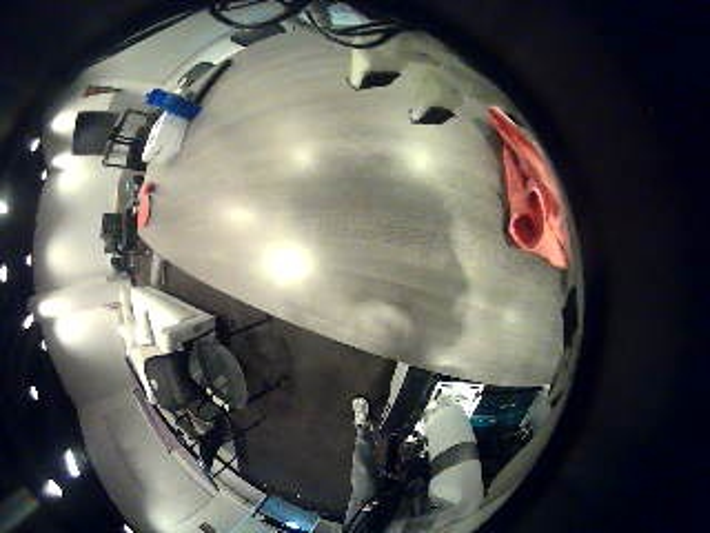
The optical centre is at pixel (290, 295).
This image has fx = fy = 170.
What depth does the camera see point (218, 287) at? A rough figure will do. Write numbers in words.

Thirty-four centimetres.

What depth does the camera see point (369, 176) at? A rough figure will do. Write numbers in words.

Eighteen centimetres.

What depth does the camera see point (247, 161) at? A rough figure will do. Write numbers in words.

Twenty-six centimetres.

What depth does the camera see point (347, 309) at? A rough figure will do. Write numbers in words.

Twenty-two centimetres.

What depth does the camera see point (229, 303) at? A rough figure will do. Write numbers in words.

One hundred thirty-eight centimetres.

